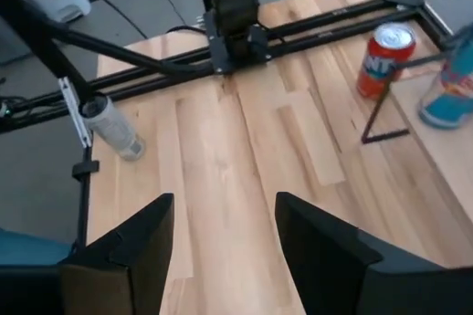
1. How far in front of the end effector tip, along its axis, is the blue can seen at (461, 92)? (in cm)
19.2 cm
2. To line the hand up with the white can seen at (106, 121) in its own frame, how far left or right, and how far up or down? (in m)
0.166 m to the left, 0.068 m down
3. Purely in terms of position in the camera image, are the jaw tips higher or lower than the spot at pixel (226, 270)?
higher
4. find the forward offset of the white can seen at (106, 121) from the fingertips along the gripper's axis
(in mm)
379 mm
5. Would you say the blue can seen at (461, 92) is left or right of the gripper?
right
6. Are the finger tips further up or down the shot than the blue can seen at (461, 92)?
down
